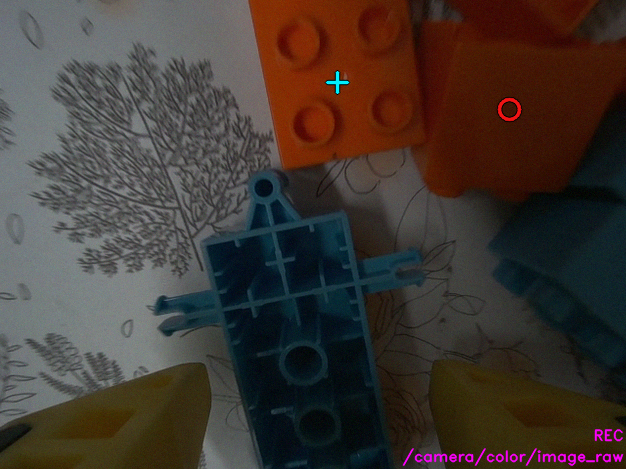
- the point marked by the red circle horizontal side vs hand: Right
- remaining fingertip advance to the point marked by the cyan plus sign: 1.7 cm
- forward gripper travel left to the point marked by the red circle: 0.8 cm
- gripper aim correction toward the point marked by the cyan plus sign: Right by 0.4 cm / up by 6.7 cm
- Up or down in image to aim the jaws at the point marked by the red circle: Up
